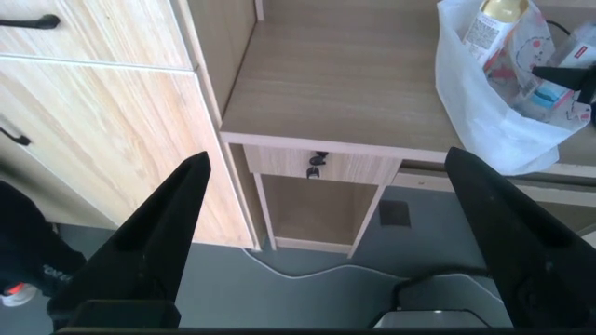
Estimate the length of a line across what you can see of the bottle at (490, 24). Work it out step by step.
Physical size ≈ 5.9 cm
Endpoints: (477, 16), (508, 36)
Size in the image = √((508 − 477)² + (36 − 16)²) = 37 px
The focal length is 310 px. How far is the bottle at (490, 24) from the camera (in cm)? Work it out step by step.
Distance from the camera = focal length × physical size ÷ size in the image = 310 × 5.9 ÷ 37 = 49.4 cm
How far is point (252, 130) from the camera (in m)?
0.51
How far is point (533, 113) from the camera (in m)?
0.48
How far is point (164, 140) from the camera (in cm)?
56.4
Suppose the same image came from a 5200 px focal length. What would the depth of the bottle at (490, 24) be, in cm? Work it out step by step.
Distance from the camera = focal length × physical size ÷ size in the image = 5200 × 5.9 ÷ 37 = 829.2 cm
